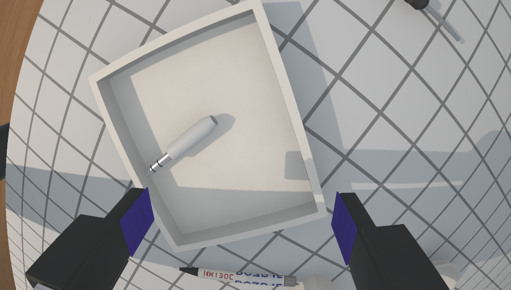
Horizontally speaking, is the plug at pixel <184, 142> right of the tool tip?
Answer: no
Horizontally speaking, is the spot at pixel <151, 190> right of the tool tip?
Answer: no
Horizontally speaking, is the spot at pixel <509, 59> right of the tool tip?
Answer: yes
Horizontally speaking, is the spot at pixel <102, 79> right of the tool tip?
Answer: no
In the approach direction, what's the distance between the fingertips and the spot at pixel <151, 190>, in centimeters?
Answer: 5.4 cm
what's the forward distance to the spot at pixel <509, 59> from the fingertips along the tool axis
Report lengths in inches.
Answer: 2.4 in
